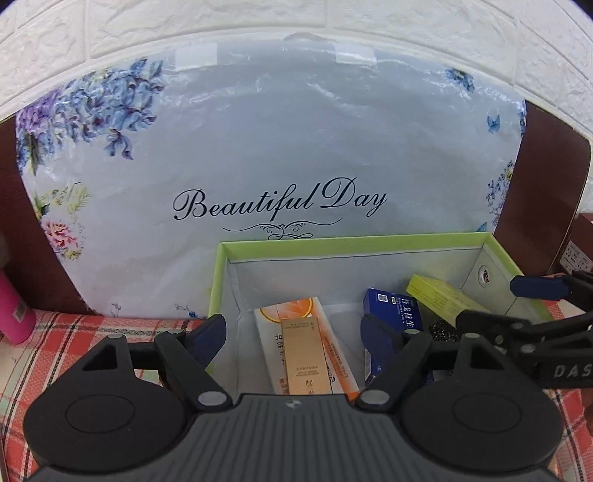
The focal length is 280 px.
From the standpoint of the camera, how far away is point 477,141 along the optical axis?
0.616 ft

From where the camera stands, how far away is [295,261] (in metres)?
0.243

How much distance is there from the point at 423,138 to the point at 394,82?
51mm

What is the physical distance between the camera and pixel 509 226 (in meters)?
0.251

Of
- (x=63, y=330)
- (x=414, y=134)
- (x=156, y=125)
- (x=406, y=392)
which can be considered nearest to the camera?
(x=406, y=392)

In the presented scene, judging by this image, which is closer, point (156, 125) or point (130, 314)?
point (156, 125)

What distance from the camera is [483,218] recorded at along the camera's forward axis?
238mm

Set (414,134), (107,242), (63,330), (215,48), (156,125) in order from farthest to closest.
(63,330) > (107,242) > (414,134) > (156,125) > (215,48)

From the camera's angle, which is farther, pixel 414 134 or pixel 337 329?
pixel 337 329

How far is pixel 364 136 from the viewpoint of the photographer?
184 mm

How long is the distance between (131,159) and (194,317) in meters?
0.182

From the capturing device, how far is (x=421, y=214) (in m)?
0.228

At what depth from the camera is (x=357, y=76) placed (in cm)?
15.8

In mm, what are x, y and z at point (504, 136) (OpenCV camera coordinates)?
(199, -107, 185)

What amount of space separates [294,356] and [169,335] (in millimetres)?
123

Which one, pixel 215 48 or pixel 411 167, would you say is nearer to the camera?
pixel 215 48

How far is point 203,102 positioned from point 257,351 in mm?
212

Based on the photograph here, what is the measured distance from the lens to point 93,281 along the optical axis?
9.42 inches

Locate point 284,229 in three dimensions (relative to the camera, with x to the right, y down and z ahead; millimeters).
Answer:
(-6, -18, 227)

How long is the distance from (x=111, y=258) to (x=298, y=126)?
0.677 ft

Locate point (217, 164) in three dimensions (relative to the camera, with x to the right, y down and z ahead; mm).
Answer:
(-54, -62, 186)

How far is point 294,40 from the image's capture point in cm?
14.7

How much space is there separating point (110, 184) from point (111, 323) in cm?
17.4
